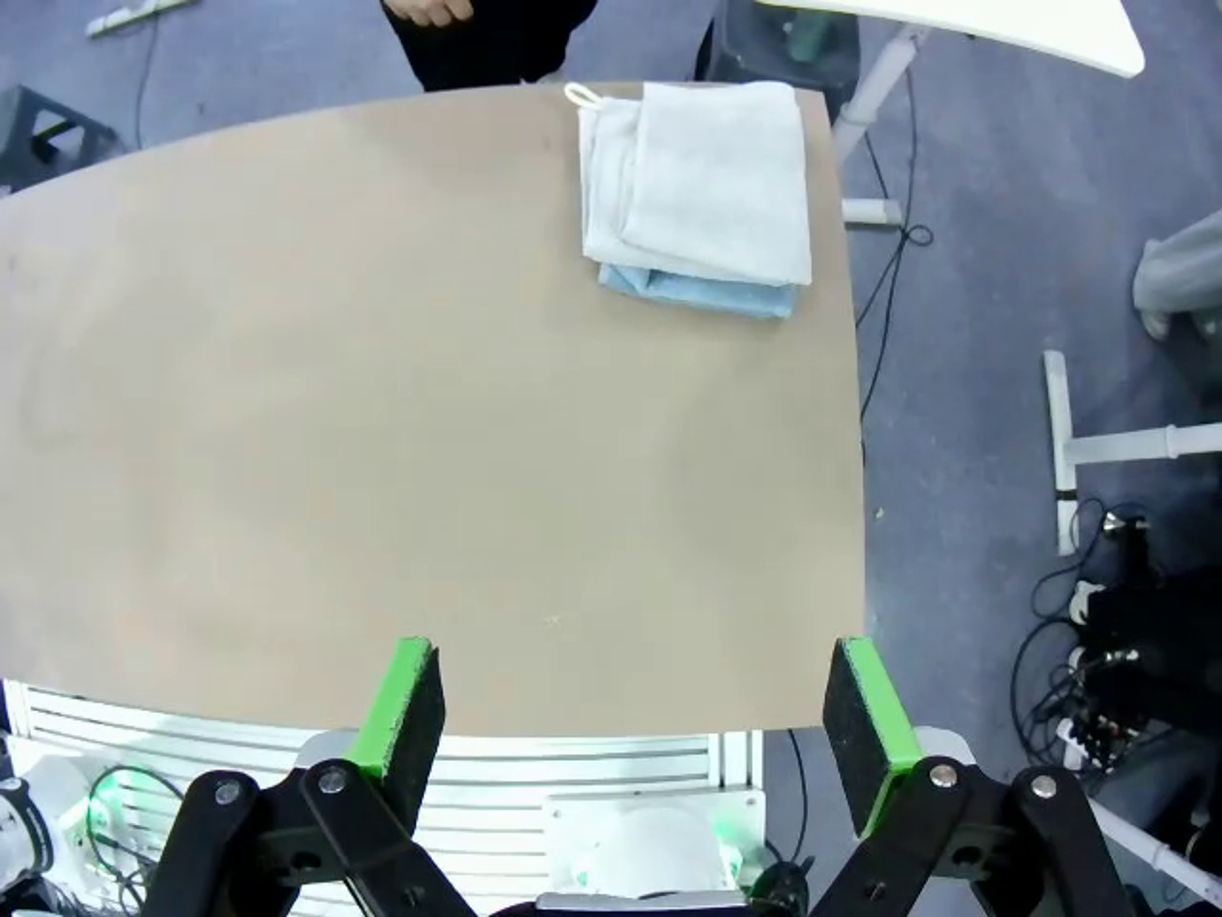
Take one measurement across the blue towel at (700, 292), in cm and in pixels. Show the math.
True span ~ 16.5 cm
Edge pixels: (600, 280), (793, 304)
Span in the image = sqrt((793 - 600)**2 + (304 - 280)**2) = 194 px
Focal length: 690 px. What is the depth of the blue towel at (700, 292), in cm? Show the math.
Depth = focal length * true span / span in the image = 690 * 16.5 / 194 = 58.7 cm
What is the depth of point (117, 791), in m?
0.69
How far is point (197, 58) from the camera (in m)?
1.51
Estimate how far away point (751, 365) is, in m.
0.58
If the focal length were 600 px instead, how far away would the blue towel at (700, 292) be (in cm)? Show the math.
Depth = focal length * true span / span in the image = 600 * 16.5 / 194 = 51.0 cm
